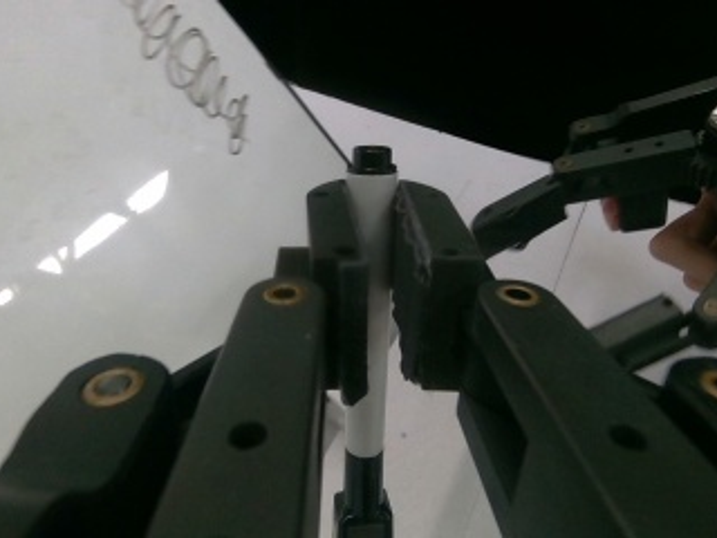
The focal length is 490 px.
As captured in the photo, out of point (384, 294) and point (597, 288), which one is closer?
point (384, 294)

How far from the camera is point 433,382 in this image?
93 millimetres

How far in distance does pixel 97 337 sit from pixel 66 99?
102 mm

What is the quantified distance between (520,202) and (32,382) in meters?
0.198

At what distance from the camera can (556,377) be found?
62 mm

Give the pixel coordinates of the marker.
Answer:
(373, 279)

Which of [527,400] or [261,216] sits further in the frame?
[261,216]

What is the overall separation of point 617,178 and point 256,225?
162 mm

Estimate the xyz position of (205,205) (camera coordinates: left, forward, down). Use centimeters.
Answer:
(7.3, 22.8, -3.0)

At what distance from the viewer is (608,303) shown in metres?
0.342

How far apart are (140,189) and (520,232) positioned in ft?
0.543

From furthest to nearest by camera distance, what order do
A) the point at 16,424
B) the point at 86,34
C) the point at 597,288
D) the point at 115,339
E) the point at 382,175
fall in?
the point at 597,288, the point at 86,34, the point at 115,339, the point at 16,424, the point at 382,175

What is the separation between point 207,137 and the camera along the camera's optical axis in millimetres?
239

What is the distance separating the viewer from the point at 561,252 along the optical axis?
1.230 ft

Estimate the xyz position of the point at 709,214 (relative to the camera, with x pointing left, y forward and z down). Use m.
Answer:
(-0.153, 0.217, -0.024)

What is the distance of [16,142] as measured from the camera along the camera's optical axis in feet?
0.603

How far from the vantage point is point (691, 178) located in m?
0.188

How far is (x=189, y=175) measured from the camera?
0.226 meters
